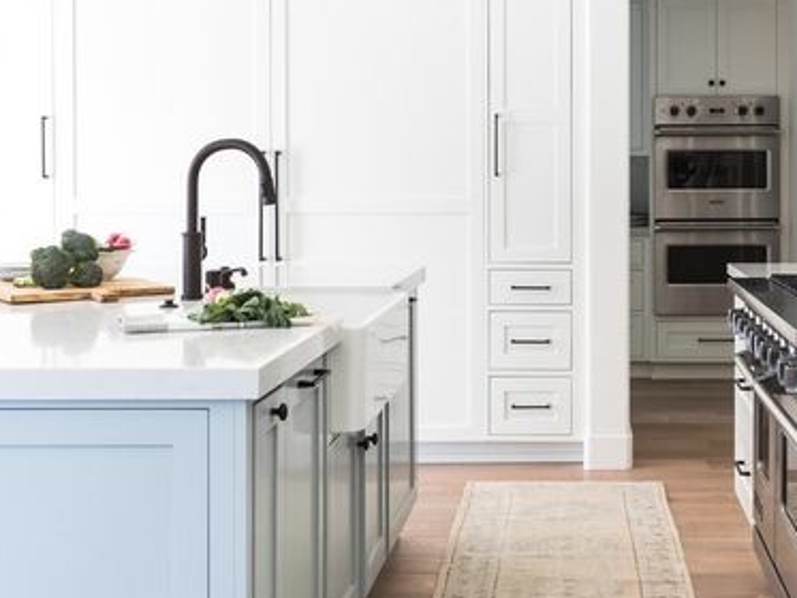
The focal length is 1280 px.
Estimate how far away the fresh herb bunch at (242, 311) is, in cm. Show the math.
Opposite edges: (188, 314), (310, 315)
True size ≈ 23.0 cm
Size in the image = √((310 - 188)² + (315 - 314)²) = 122 px
Distance from the camera = focal length · true size / size in the image = 1280 · 23.0 / 122 = 241.3 cm
